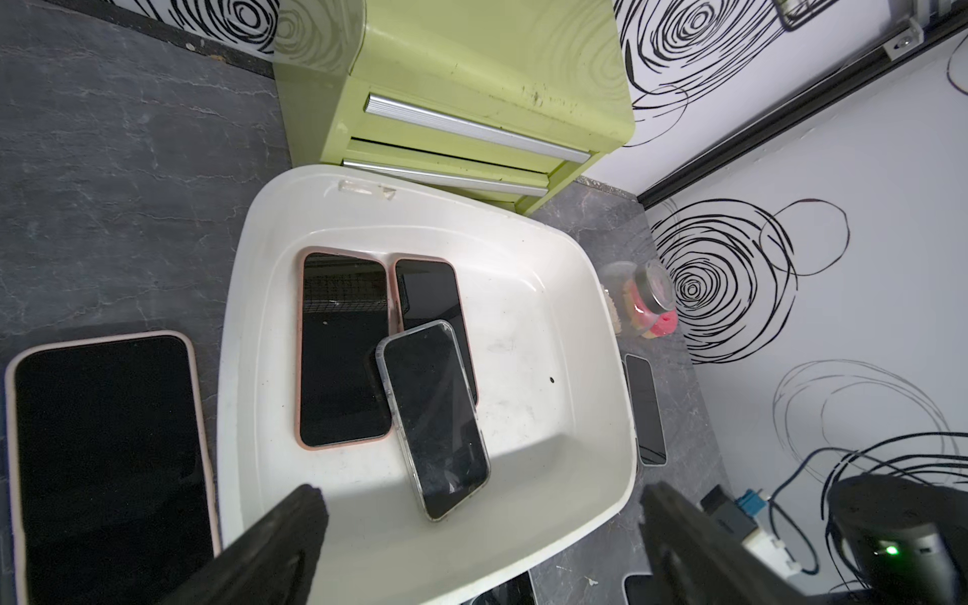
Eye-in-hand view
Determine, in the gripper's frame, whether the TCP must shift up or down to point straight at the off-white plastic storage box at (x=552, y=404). Down.
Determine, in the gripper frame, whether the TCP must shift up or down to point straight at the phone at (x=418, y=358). Down.
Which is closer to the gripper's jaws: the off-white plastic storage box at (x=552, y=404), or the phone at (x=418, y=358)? The phone.
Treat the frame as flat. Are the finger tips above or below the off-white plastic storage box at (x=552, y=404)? Below.
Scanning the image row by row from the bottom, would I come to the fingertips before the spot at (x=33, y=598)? No.
